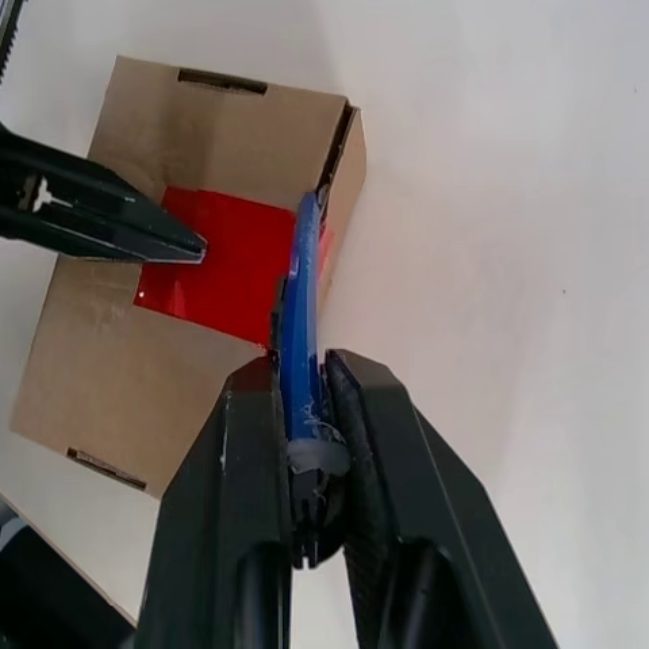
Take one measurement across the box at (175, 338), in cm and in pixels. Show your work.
Real span ≈ 13.8 cm
Endpoints: (132, 484), (251, 81)
Apparent span = √((251 − 132)² + (484 − 81)²) = 420 px
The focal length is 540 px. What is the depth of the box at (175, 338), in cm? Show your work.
Distance = focal length × real span / apparent span = 540 × 13.8 / 420 = 17.7 cm
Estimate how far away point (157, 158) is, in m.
0.186
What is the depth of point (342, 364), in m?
0.085
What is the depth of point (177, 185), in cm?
18.3
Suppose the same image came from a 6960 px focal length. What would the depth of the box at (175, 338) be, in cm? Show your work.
Distance = focal length × real span / apparent span = 6960 × 13.8 / 420 = 228.7 cm
